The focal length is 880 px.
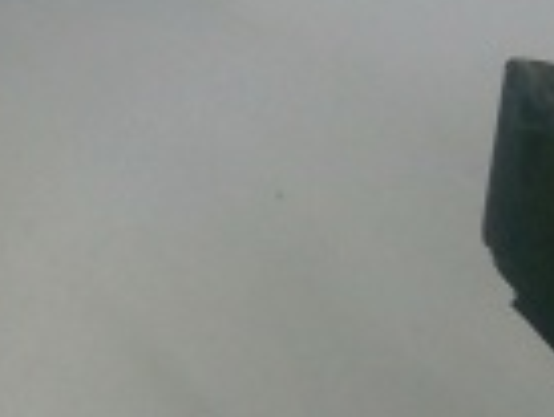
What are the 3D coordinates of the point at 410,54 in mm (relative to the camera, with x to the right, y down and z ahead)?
(35, -42, 241)

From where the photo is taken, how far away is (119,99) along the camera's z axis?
0.234m

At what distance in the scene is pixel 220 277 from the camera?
204 mm

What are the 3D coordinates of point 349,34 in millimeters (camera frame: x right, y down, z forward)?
(20, -49, 245)

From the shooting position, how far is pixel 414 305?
0.199 m

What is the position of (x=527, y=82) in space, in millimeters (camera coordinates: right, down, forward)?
(27, -14, 99)

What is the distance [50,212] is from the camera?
0.702ft

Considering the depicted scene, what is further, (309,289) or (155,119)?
(155,119)

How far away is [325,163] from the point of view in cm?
22.1

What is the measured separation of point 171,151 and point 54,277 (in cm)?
4.4

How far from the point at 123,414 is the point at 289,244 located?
0.054 m

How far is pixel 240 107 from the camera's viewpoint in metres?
0.232

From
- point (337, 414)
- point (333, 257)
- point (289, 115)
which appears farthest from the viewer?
point (289, 115)

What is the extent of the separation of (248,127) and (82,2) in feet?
0.232

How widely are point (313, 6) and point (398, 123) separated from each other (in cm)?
4.8

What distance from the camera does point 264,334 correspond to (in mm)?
196

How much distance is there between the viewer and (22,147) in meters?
0.225

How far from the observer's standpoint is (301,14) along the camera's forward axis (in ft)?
0.822

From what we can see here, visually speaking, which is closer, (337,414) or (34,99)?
(337,414)

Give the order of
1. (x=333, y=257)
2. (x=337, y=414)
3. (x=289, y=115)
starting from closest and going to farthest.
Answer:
(x=337, y=414) < (x=333, y=257) < (x=289, y=115)

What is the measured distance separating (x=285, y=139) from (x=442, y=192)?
4.1cm

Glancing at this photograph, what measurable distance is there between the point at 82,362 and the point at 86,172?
0.052 meters
